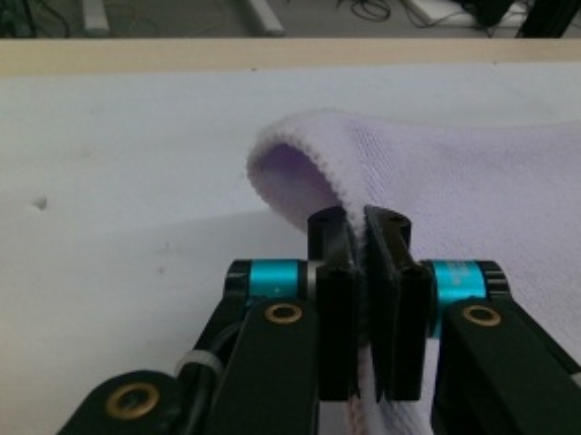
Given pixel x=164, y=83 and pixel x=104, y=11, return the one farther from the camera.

Pixel x=104, y=11.

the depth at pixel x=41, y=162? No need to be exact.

8 inches.

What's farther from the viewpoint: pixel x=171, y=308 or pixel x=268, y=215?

Pixel x=268, y=215.

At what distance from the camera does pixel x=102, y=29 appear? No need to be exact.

54 inches.

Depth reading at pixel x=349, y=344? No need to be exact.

3 inches.

